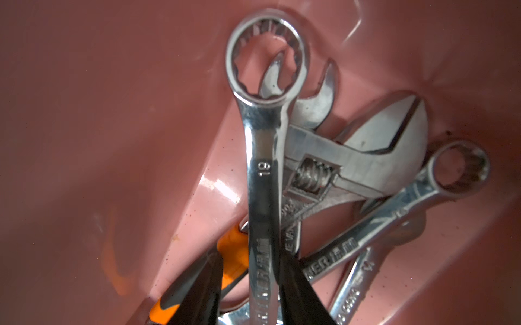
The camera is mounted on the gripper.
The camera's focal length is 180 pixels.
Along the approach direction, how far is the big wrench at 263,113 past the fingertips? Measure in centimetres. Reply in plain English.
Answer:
Moving straight along its axis, the tool tip reaches the level of the big wrench at 263,113 after 0.9 centimeters.
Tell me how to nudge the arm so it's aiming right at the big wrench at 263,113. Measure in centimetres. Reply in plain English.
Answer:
Aligning the claw with the big wrench at 263,113 in the gripper frame takes 0.3 centimeters right and 7.1 centimeters up.
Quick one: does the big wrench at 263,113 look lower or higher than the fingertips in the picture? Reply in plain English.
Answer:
The big wrench at 263,113 is higher in the picture.
